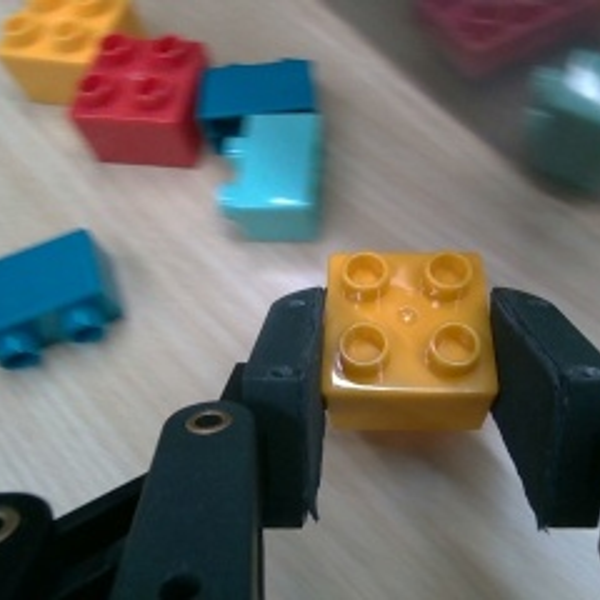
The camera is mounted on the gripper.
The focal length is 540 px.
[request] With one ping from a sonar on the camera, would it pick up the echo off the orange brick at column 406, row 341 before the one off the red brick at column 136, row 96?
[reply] yes
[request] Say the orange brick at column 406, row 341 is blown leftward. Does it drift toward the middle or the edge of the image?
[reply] the middle
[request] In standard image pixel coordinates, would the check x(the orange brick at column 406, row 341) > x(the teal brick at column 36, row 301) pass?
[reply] yes
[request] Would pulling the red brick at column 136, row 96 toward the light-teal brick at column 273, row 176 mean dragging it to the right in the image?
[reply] yes
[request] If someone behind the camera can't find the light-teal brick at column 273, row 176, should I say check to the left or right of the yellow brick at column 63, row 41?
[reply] right
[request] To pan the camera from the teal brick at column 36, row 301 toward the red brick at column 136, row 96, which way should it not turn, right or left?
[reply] left
